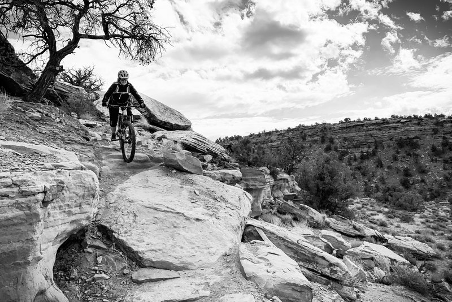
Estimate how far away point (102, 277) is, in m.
3.679
